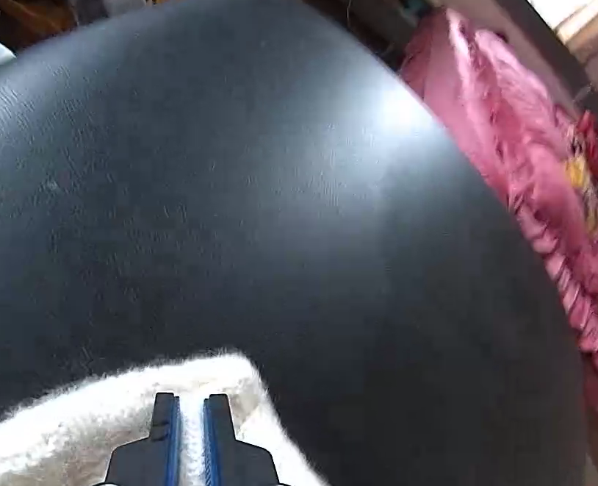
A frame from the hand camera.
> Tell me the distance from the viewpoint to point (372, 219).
10.0 in.
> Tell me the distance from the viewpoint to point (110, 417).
4.0 in.
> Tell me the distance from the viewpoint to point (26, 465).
3.2 in.
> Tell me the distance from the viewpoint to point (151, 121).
7.2 in.
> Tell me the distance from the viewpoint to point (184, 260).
6.1 in.
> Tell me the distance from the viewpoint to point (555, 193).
31.4 in.
